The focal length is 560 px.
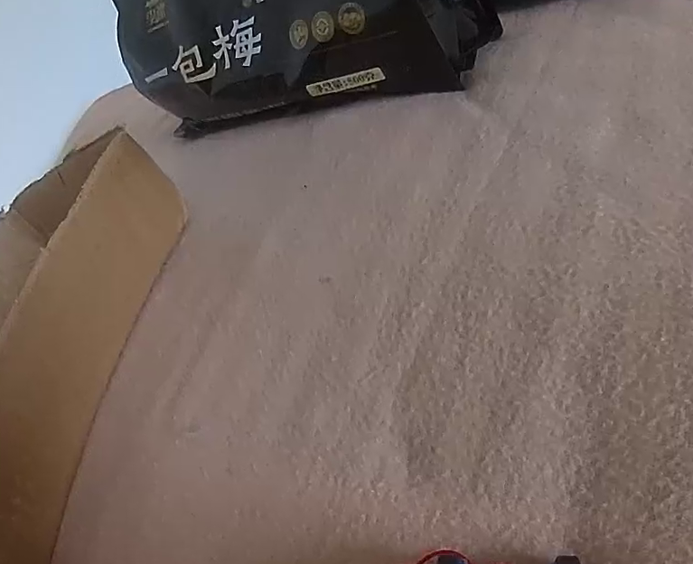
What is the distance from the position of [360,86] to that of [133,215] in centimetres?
12.5

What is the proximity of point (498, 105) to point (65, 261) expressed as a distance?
0.627ft

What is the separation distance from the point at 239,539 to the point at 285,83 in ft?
0.770

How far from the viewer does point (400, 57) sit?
0.250 meters

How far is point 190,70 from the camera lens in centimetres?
32.5

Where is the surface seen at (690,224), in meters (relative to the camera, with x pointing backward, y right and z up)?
(-0.142, 0.098, 0.022)

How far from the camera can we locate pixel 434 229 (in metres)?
0.189

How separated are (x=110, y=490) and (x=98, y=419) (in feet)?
0.136

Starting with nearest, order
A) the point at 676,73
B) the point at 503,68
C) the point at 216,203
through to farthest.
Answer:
1. the point at 676,73
2. the point at 503,68
3. the point at 216,203

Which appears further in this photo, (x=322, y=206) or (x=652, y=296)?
(x=322, y=206)

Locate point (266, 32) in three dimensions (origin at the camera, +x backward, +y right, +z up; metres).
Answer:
(-0.285, -0.051, 0.138)

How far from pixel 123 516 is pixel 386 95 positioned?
22.4cm

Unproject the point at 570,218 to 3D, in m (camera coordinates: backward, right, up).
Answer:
(-0.164, 0.068, 0.022)

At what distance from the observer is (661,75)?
19.7 centimetres

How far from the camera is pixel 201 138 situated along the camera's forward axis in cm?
36.8

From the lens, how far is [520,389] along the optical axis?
0.134 m

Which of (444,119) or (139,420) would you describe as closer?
(139,420)

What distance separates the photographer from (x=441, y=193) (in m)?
0.201

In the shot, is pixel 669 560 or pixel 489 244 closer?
pixel 669 560

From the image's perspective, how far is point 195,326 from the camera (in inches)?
8.83

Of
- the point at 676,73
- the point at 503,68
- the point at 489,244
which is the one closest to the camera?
the point at 489,244

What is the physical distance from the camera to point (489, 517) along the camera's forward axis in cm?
11.6

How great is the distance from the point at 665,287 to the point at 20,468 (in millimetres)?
234
